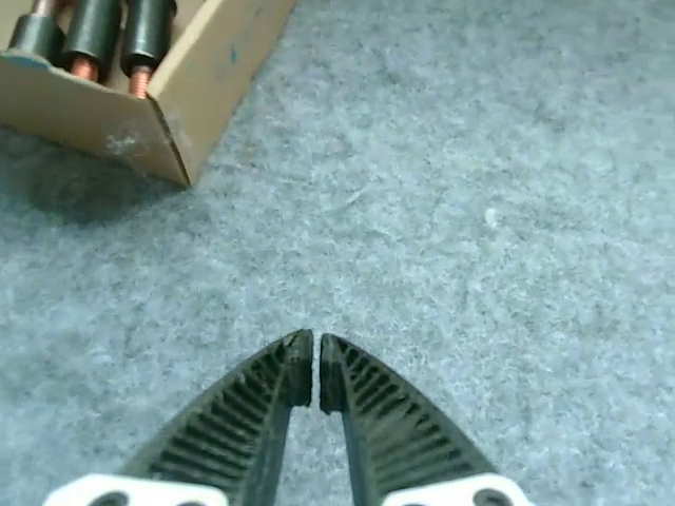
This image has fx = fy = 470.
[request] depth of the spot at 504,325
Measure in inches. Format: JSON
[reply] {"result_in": 6.7}
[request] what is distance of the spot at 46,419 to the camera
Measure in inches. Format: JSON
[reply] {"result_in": 5.8}
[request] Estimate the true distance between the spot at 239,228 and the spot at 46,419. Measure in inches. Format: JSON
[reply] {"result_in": 3.4}
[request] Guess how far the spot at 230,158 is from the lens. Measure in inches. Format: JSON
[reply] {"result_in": 7.5}
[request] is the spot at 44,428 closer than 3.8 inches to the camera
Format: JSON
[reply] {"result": false}
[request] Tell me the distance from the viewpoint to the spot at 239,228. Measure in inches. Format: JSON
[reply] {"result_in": 7.0}
